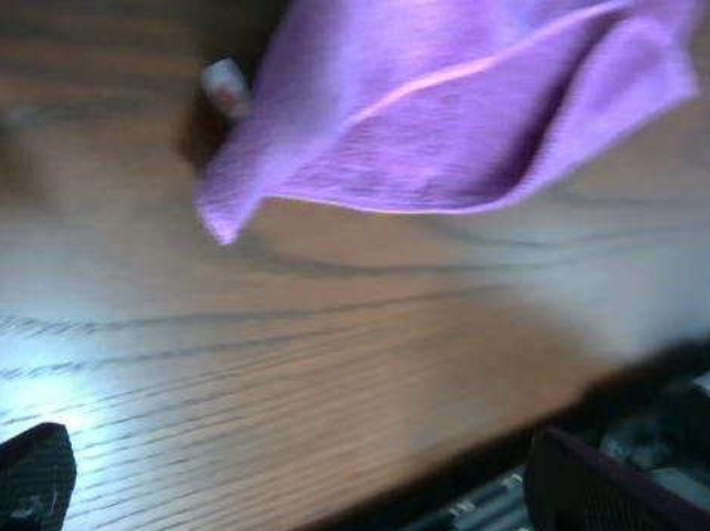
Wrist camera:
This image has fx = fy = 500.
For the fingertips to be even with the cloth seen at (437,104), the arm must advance 5.4 inches.
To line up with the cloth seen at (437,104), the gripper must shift right.
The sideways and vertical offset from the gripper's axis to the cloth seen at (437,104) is 2.3 inches right and 1.8 inches up.
